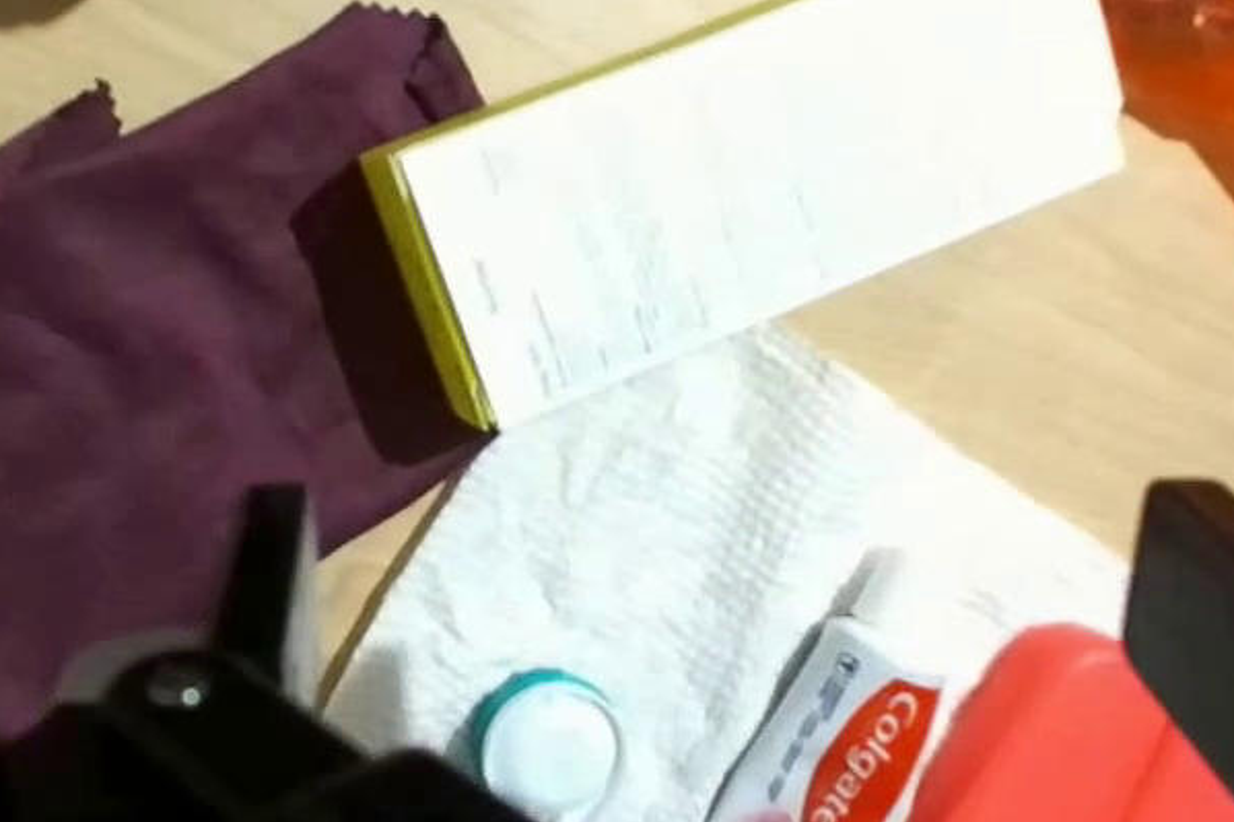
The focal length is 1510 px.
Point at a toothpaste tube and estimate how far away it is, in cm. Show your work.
Position in the image: (814, 763)
Opposite edges: (785, 688), (924, 765)
Size in the image = √((924 − 785)² + (765 − 688)²) = 159 px
True size ≈ 3.3 cm
Distance = focal length × true size ÷ size in the image = 1510 × 3.3 ÷ 159 = 31.3 cm
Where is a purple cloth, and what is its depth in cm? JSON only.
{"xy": [71, 413], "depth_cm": 27.7}
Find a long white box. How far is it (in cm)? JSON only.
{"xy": [769, 165], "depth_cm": 26.6}
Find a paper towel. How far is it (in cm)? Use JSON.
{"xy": [668, 520], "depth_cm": 30.6}
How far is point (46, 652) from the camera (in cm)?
28.2
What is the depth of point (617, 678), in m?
0.311
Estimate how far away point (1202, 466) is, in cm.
33.1
